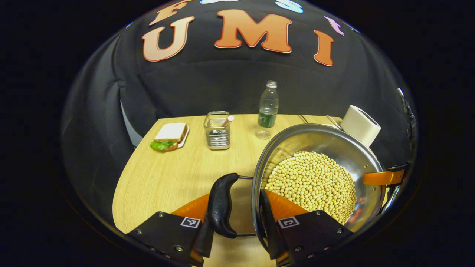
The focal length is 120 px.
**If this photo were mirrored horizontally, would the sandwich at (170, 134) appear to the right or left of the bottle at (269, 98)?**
right

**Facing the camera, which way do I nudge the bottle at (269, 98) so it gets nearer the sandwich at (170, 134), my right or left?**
right

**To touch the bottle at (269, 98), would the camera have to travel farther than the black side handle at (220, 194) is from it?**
yes

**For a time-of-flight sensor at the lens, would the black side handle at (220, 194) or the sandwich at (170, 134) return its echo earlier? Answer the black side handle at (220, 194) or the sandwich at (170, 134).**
the black side handle

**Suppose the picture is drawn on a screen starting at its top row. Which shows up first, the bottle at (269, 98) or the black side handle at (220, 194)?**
the bottle

